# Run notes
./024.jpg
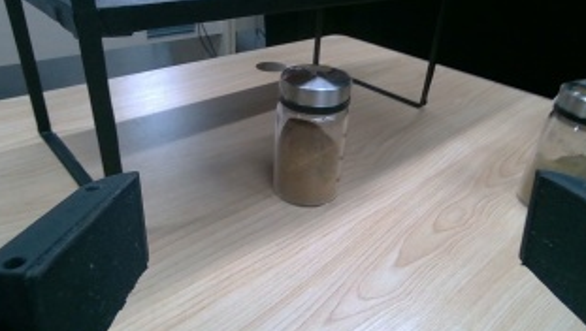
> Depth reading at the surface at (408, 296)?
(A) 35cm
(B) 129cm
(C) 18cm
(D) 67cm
A
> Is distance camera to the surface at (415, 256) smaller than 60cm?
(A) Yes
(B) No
A
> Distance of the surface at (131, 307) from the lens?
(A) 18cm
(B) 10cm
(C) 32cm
C
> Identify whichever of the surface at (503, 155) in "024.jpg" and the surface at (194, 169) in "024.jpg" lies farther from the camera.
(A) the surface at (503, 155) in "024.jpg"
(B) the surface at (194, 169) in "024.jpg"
A
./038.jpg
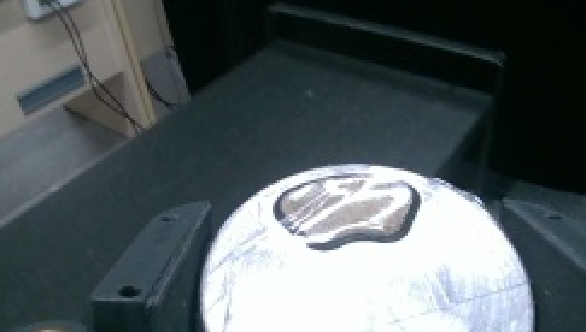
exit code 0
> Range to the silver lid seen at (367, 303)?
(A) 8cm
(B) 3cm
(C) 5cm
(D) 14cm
A
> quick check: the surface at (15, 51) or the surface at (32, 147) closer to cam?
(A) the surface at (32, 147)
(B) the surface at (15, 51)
B
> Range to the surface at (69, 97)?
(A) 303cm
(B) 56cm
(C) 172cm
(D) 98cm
C
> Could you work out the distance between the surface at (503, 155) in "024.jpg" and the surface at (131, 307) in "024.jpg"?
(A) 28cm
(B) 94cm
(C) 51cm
C
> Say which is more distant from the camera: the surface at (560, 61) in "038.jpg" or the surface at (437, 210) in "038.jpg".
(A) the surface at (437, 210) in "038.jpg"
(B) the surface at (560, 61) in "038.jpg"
B
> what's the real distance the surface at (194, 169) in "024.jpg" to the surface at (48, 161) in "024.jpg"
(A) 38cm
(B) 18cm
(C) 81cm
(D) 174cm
B
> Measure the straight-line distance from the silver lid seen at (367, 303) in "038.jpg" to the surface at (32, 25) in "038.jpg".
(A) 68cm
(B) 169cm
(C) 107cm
B
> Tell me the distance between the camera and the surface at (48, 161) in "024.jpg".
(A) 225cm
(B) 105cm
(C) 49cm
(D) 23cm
C
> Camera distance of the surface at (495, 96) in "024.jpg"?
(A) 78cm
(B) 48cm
A
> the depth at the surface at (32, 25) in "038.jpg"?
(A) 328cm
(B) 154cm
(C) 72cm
B
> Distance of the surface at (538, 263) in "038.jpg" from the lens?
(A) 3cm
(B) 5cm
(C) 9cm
C
